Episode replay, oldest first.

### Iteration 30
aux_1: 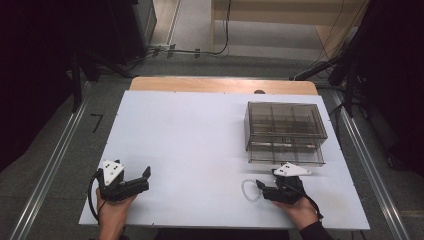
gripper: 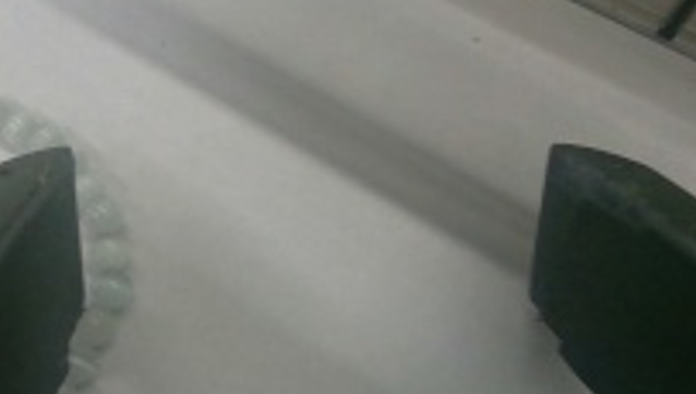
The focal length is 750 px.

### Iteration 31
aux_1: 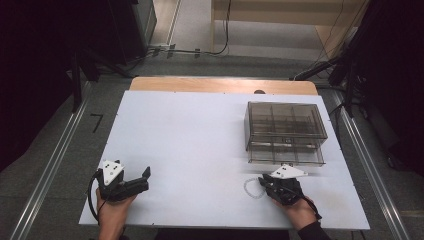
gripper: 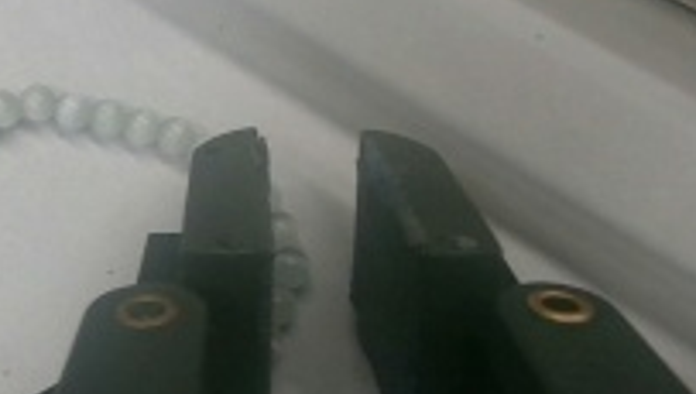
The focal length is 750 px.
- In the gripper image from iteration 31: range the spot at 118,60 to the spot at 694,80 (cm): 9.5
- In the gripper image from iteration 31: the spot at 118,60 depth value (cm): 12.0
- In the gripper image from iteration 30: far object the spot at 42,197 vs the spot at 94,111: spot at 94,111
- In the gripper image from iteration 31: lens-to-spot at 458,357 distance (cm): 7.7
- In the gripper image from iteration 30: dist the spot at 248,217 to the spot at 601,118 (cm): 6.0
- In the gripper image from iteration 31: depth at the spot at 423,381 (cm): 7.7
